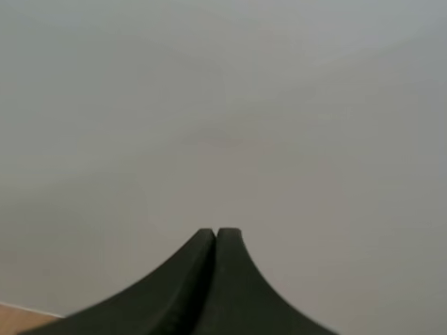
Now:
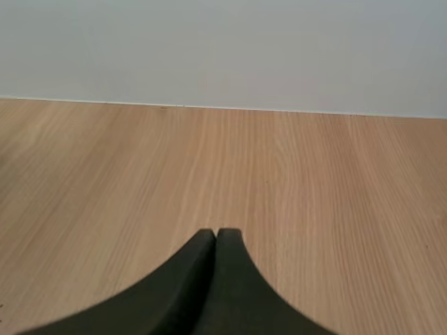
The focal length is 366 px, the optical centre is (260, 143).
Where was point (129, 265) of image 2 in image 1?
out of view
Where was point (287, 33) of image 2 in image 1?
hidden
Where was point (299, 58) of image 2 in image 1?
hidden
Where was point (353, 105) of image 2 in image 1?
out of view
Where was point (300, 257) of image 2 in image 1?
out of view
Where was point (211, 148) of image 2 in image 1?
out of view
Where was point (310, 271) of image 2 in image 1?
out of view
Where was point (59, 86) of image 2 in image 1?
[13, 295]
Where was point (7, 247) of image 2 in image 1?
out of view
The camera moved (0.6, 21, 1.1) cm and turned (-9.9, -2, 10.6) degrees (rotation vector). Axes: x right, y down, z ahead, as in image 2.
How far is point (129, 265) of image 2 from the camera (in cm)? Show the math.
Match in image 1: out of view, so can't triangulate
Depth ≈ 25.4 cm
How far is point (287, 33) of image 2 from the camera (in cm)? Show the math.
Match in image 1: hidden, so can't triangulate
Depth ≈ 38.1 cm
